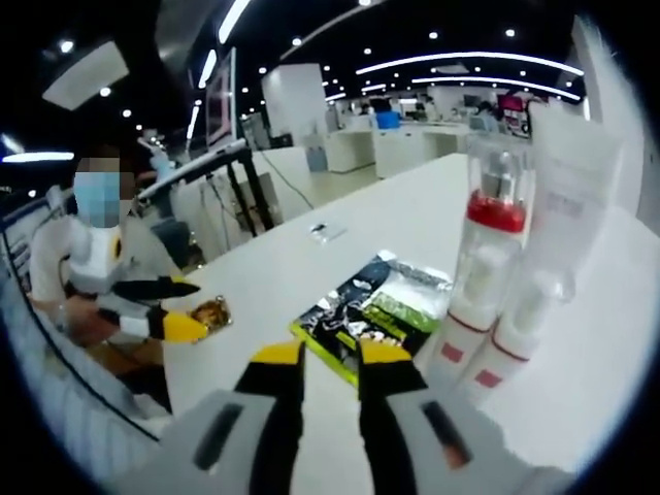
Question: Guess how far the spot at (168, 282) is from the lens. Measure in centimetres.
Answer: About 23.3 centimeters.

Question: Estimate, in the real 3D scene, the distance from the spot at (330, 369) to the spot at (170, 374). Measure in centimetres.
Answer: About 18.6 centimeters.

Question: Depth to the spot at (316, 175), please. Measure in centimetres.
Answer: About 367.5 centimeters.

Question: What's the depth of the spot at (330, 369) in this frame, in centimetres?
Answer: About 16.8 centimeters.

